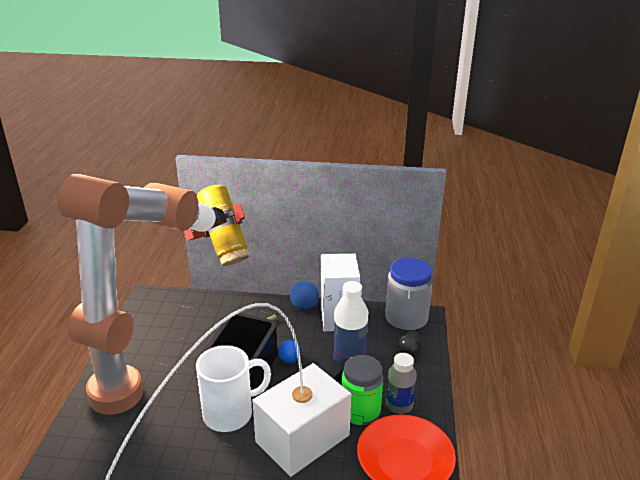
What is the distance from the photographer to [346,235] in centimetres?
162.5

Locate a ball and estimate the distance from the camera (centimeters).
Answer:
[304, 295], 121.8 centimeters

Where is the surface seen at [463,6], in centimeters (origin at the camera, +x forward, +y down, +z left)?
(400.1, -145.0, -89.1)

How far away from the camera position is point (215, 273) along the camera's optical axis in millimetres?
1734

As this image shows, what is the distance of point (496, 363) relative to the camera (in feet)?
7.729

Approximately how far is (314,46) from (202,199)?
413.1 centimetres

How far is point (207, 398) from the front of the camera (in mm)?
967

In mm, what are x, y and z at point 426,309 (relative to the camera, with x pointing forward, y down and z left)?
(1187, 128, -196)

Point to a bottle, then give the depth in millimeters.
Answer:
[401,384], 996 millimeters

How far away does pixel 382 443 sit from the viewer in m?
0.972

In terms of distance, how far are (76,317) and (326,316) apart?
435 mm

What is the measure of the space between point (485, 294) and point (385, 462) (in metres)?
1.868

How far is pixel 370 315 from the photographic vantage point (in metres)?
1.241

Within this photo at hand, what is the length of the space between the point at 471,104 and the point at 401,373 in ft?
11.539

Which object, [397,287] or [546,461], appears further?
[546,461]

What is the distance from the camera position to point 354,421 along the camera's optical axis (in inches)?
39.37

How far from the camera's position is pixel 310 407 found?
36.09 inches

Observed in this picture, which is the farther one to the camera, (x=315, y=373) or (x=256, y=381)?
(x=256, y=381)

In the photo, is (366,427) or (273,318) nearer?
(366,427)
